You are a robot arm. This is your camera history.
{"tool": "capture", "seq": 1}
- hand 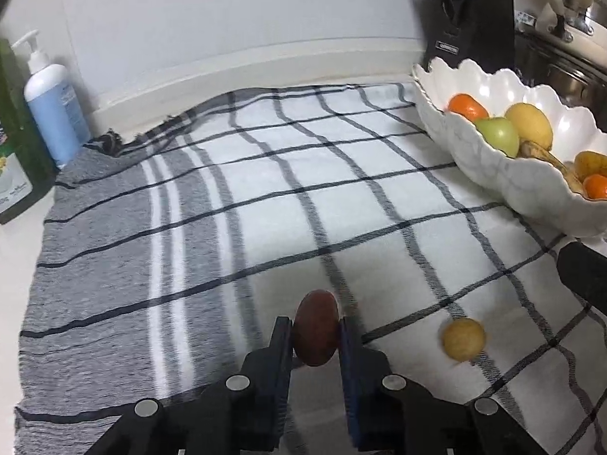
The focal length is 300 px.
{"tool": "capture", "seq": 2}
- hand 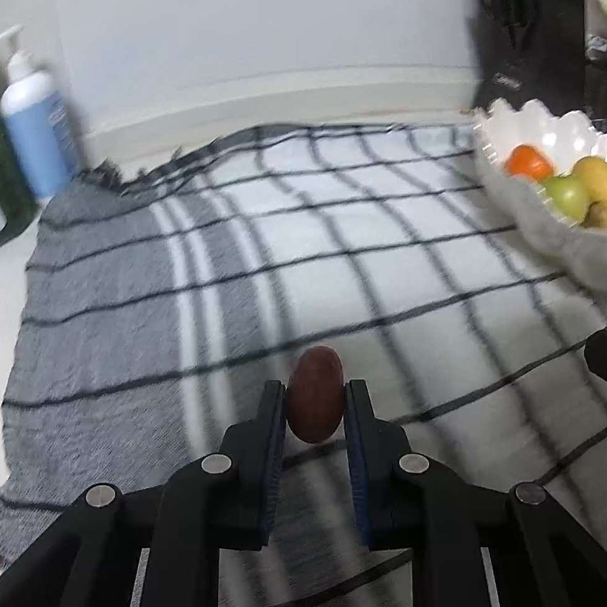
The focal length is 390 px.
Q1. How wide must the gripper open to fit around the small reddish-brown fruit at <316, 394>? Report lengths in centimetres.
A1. 1.8 cm

